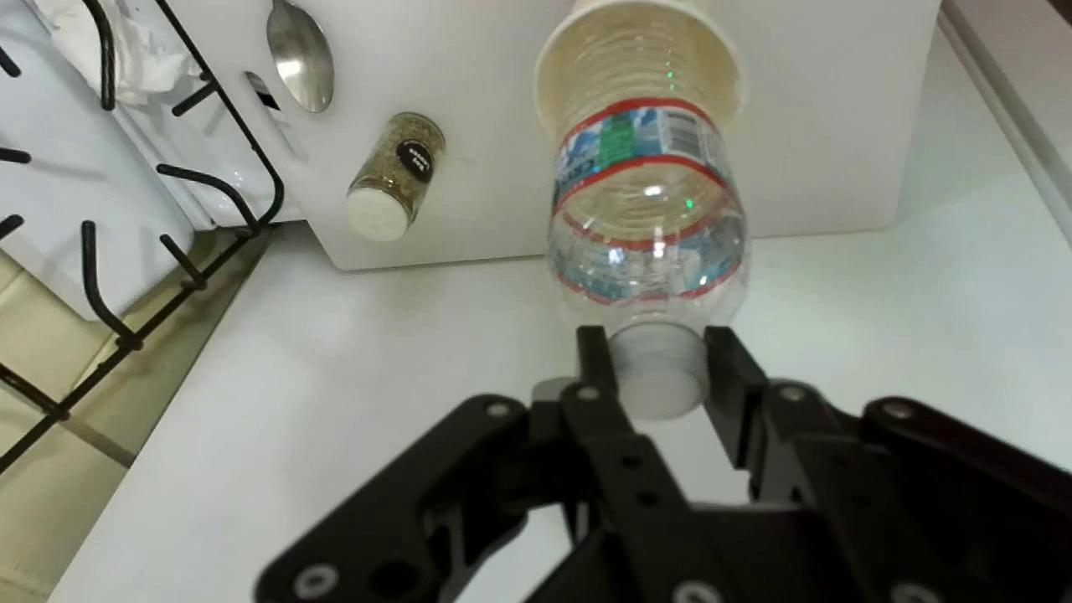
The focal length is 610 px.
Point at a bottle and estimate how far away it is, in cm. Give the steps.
Location: (649, 210)
Edges: (551, 212), (742, 205)
Apparent span = √((742 − 551)² + (212 − 205)²) = 191 px
True span ≈ 5.9 cm
Depth = focal length × true span / apparent span = 610 × 5.9 / 191 = 18.8 cm
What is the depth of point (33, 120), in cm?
41.6
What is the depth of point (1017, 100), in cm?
45.9
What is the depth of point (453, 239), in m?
0.502
